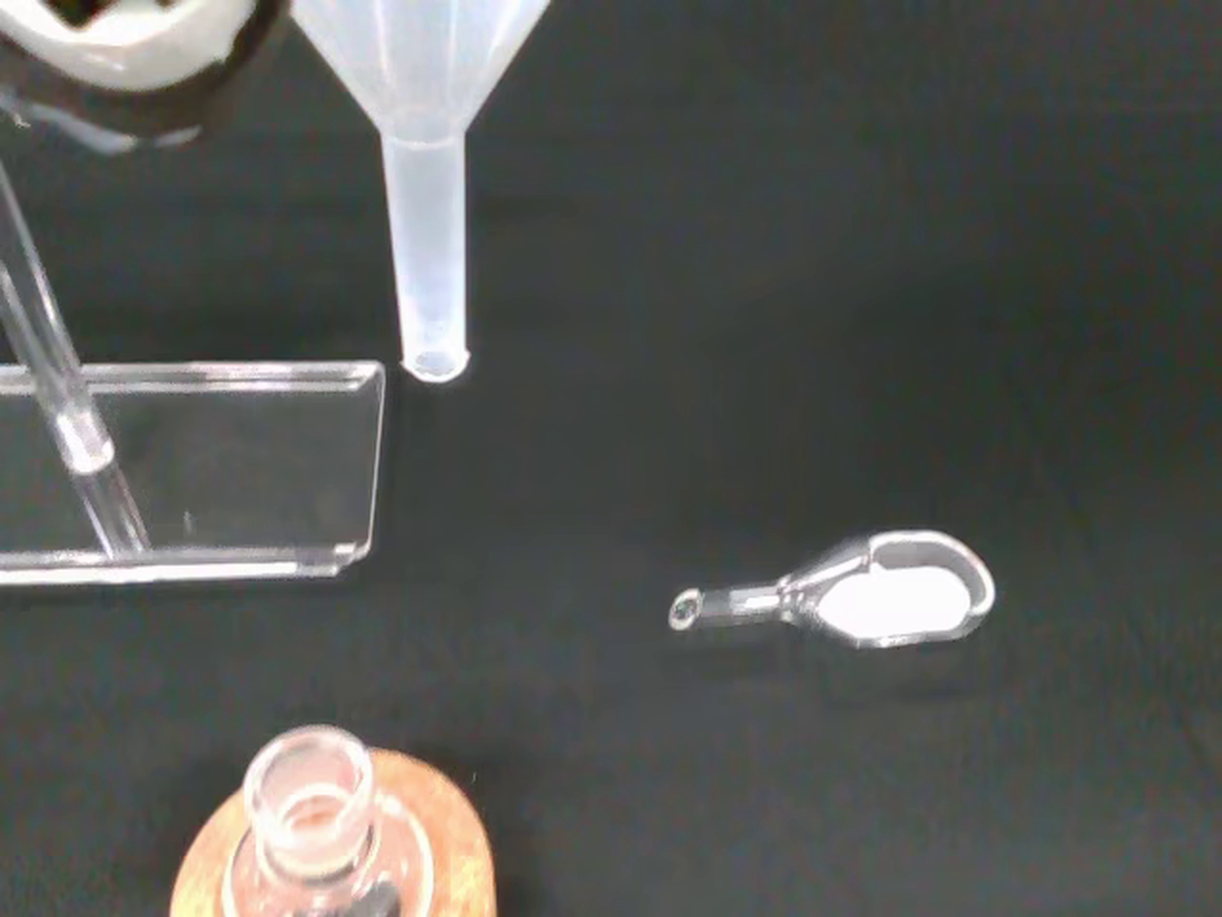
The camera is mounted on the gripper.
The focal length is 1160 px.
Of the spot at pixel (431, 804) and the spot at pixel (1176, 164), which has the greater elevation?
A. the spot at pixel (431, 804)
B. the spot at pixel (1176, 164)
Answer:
A
